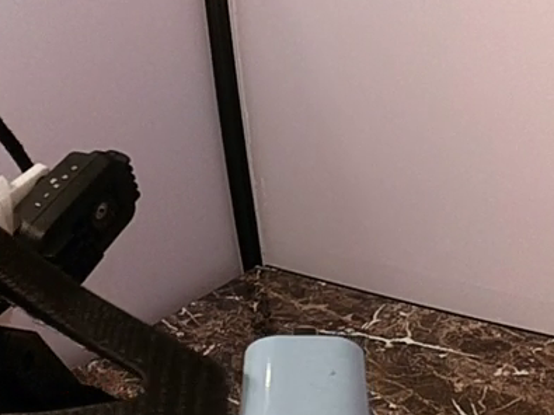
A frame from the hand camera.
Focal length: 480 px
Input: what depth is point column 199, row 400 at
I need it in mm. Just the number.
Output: 85
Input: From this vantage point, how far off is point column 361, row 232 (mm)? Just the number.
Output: 763
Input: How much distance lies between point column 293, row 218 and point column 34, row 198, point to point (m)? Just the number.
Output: 0.706
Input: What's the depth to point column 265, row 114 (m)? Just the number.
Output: 0.825
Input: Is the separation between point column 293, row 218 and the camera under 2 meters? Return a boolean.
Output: True
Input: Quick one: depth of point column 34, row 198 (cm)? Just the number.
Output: 16.1
